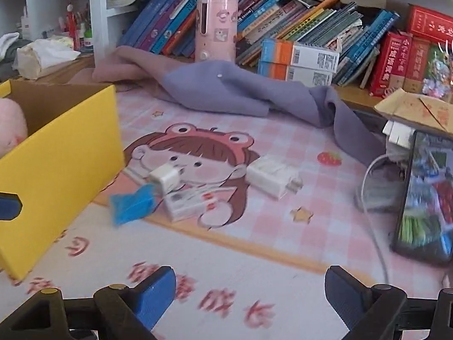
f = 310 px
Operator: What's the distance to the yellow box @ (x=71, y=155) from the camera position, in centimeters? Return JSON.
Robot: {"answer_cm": 29.1}
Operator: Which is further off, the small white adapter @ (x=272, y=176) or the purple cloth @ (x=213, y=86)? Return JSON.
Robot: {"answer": "purple cloth"}
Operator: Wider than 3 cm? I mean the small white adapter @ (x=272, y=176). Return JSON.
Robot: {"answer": true}
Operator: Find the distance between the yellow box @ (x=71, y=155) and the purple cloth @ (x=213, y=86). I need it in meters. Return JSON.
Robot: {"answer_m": 0.298}
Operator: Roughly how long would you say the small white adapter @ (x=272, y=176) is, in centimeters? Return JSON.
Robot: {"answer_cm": 7.1}
